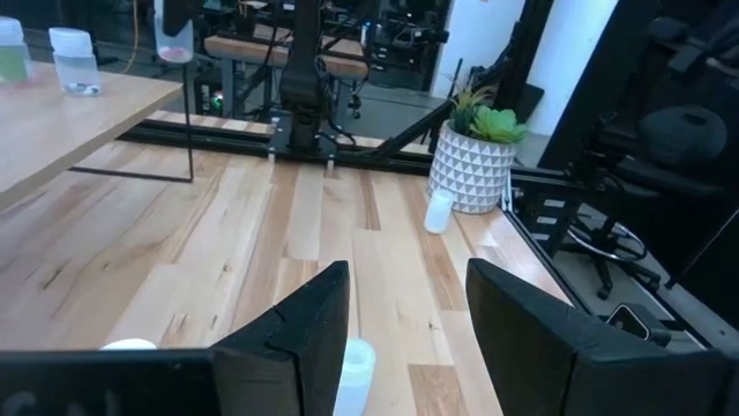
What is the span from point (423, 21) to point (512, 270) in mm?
2124

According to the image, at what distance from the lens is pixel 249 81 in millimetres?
2456

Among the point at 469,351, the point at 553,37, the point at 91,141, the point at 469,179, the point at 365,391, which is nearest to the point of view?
the point at 365,391

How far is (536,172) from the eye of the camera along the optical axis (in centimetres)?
82.0

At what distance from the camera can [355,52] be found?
2189 mm

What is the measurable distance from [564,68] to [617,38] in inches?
56.20

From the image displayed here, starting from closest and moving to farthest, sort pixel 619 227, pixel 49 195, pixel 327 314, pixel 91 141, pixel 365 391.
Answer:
1. pixel 327 314
2. pixel 365 391
3. pixel 91 141
4. pixel 49 195
5. pixel 619 227

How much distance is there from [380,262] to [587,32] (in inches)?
156.38

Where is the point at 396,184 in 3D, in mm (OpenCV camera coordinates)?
(43, -51, 692)

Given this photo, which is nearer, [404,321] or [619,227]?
[404,321]

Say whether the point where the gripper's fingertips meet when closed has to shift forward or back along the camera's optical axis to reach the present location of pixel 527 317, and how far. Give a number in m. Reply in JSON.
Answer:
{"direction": "back", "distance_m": 0.038}

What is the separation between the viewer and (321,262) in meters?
0.46

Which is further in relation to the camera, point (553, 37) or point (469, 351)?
point (553, 37)

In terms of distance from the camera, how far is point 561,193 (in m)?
0.81

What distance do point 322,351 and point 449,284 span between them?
1.324 feet

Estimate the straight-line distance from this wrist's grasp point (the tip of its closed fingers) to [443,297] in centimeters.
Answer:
34.6

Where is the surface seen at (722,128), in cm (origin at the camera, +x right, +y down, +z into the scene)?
(170.7, -40.8, 181.1)

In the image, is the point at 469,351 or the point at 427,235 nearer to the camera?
the point at 469,351

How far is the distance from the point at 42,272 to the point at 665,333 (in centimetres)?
61.9

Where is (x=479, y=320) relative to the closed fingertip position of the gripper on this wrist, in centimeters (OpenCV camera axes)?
(1.7, 0.9, -1.4)

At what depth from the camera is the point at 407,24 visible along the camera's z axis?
212.8 cm

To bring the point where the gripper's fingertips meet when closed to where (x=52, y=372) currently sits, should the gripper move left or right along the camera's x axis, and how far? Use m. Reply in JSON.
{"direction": "left", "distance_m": 0.041}

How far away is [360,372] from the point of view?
264 mm

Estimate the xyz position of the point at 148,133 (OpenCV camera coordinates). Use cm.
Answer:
(-40.2, -14.1, 66.3)

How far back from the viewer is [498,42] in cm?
435.2

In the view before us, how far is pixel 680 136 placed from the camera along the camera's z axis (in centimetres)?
189.3

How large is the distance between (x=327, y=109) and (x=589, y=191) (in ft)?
1.95
